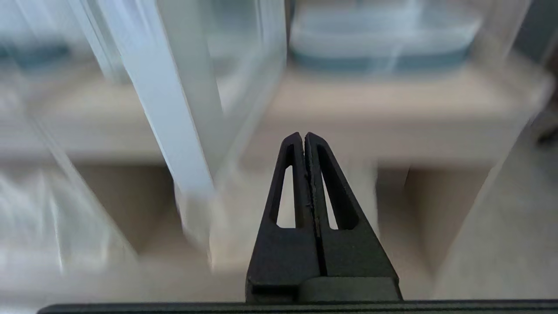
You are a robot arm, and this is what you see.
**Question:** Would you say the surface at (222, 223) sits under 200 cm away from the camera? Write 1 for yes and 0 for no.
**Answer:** 1

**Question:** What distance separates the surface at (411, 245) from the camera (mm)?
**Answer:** 795 mm

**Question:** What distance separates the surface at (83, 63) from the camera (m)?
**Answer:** 0.650 m

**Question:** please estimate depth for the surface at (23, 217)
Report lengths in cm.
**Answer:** 88.1 cm

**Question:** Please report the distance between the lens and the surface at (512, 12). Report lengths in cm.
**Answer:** 92.8 cm

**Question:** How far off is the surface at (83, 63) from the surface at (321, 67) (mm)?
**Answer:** 548 mm

